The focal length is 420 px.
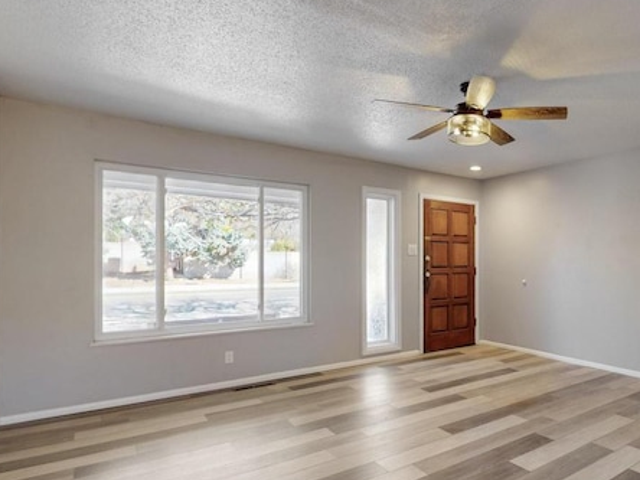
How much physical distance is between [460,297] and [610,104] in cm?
351

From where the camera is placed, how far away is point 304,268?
16.2 ft

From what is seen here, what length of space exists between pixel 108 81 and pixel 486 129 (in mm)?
2706

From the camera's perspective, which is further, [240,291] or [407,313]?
[407,313]

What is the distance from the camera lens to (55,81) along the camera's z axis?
3351mm

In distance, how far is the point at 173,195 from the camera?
4.37 metres

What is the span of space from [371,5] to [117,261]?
3.15 m

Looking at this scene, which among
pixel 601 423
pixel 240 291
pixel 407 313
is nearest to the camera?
pixel 601 423

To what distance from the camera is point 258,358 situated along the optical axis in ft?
15.0

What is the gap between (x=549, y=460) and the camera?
250 cm

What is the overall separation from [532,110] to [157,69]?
2.49 meters

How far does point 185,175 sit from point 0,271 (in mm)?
1636

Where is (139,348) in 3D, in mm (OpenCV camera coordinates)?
(-1615, 991, 4073)

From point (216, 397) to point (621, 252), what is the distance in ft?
15.2

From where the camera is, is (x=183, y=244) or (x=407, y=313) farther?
(x=407, y=313)

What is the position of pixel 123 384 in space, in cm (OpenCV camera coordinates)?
(-172, 129, 400)

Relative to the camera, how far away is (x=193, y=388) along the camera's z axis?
13.9ft

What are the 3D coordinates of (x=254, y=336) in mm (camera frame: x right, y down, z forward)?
(-670, 1031, 4591)

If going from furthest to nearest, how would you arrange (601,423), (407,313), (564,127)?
(407,313) > (564,127) > (601,423)

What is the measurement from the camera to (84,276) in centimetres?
392

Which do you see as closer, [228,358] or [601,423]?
[601,423]

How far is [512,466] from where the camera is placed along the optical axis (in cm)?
247

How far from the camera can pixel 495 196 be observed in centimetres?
613
